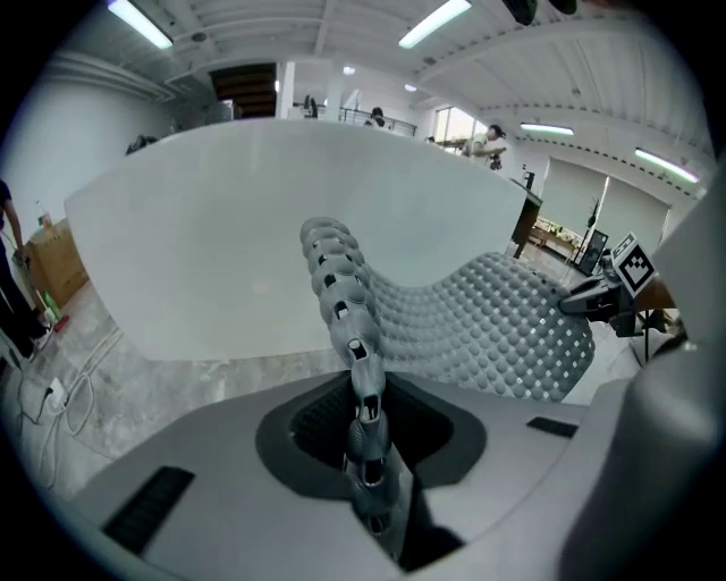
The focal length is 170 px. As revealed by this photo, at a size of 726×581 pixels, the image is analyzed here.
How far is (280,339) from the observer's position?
1.431 ft

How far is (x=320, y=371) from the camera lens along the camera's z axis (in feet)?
1.444

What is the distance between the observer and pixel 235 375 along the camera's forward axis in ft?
1.230

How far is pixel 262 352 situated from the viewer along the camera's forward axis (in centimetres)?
43.7

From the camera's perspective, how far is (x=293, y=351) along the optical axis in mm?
469

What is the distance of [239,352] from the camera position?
0.410 metres
